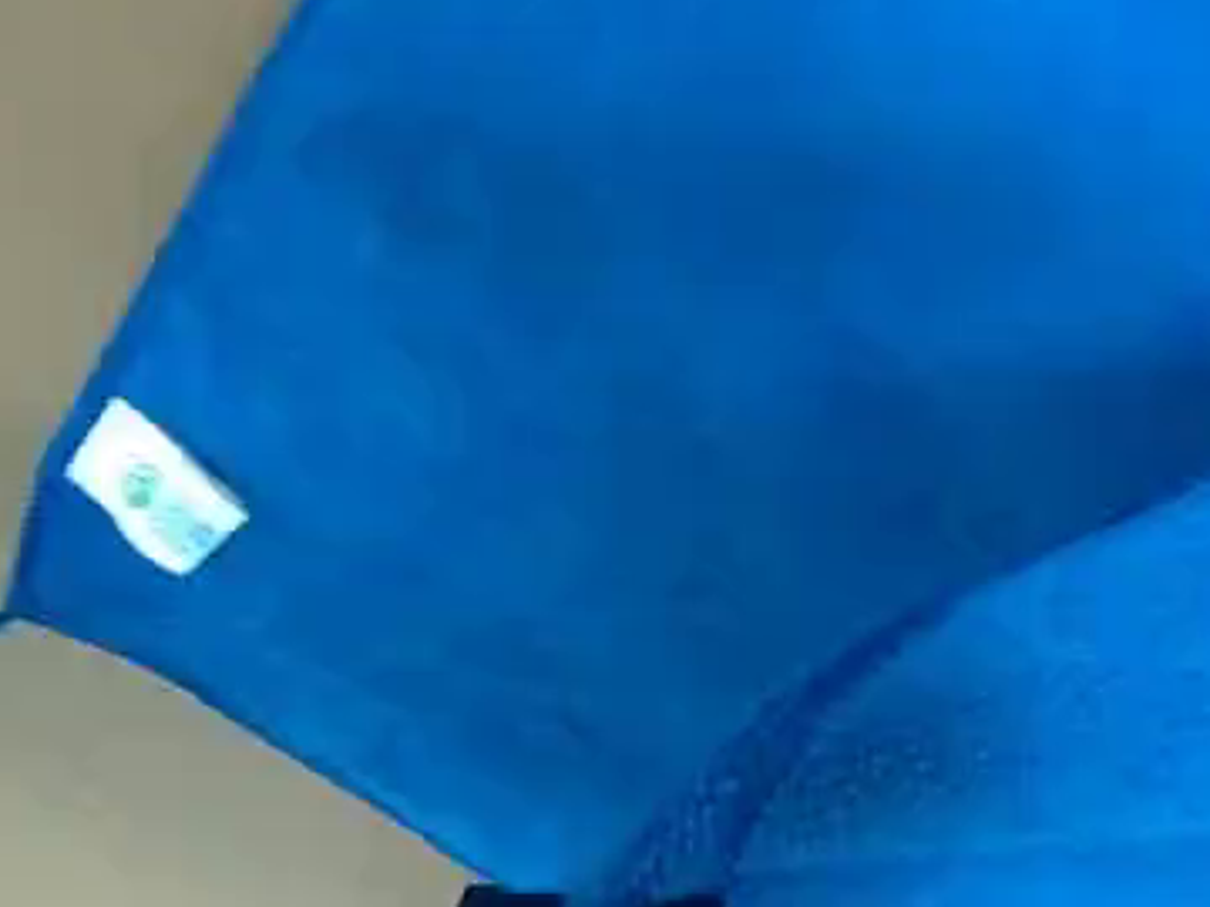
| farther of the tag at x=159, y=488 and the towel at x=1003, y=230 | tag |
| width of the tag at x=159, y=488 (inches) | 1.4 |
